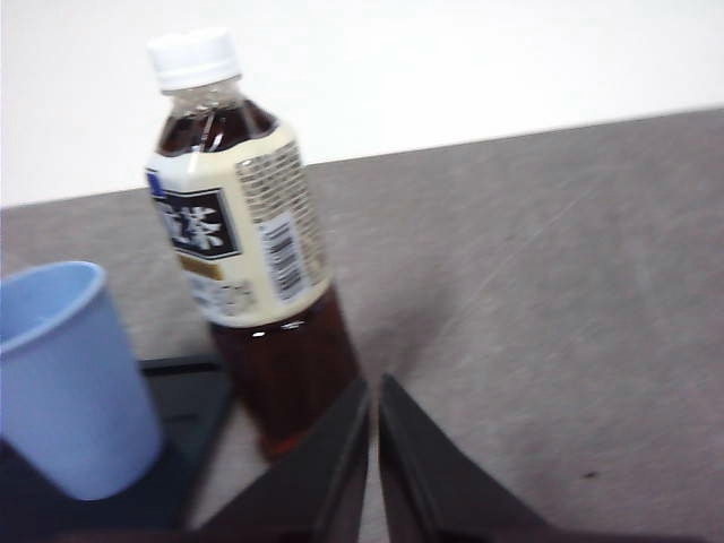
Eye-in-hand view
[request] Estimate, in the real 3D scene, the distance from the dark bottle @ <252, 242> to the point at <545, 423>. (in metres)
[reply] 0.18 metres
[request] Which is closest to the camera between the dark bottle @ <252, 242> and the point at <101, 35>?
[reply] The dark bottle @ <252, 242>
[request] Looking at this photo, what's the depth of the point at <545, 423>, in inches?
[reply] 10 inches
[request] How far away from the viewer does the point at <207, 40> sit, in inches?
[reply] 7 inches
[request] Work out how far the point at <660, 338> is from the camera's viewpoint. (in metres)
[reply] 0.30 metres
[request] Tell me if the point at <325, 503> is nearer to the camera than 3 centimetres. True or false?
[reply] False
